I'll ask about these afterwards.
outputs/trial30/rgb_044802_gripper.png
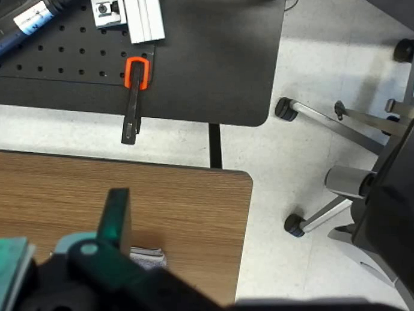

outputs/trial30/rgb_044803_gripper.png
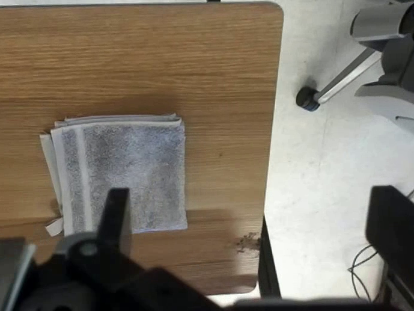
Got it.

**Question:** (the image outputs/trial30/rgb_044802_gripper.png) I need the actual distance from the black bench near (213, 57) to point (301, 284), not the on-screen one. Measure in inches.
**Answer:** 43

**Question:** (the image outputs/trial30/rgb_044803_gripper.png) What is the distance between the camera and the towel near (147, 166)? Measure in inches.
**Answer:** 22

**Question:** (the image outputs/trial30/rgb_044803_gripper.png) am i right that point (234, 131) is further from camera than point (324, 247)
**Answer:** no

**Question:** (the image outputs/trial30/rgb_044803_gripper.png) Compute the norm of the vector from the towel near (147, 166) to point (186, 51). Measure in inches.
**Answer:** 6

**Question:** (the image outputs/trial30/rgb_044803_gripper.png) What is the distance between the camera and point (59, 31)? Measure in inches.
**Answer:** 20

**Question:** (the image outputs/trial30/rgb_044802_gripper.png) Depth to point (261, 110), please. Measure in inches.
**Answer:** 26

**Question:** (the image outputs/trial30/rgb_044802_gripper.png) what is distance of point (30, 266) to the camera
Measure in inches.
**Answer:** 4

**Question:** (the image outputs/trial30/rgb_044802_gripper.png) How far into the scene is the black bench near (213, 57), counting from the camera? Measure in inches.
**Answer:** 25

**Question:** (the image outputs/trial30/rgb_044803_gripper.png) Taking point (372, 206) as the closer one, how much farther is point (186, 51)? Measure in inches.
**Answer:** 14

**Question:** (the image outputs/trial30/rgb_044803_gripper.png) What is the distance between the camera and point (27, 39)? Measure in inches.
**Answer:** 20

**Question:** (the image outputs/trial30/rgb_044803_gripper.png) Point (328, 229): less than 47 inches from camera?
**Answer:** no

